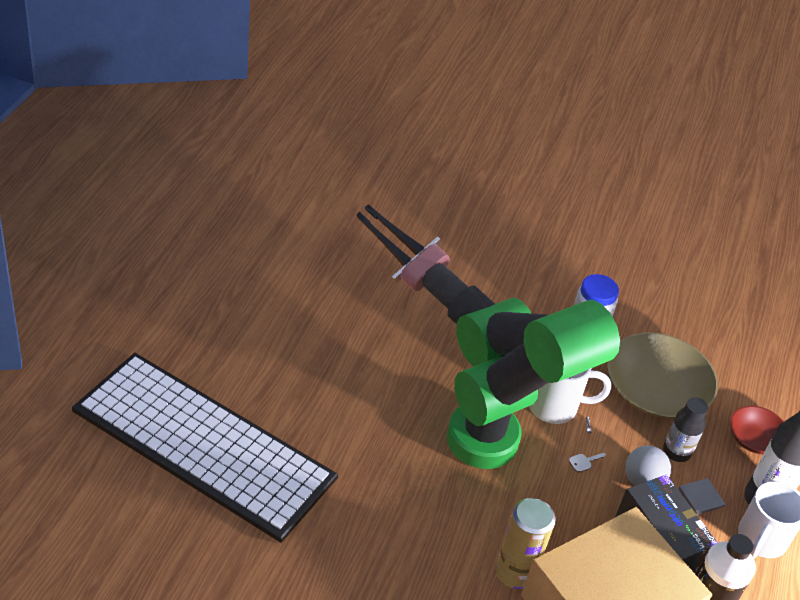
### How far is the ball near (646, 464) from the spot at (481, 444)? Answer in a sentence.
It comes to 0.23 m.

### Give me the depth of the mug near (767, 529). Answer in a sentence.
It's 1.63 m away.

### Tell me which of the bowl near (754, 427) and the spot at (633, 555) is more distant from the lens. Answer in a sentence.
The bowl near (754, 427) is further away.

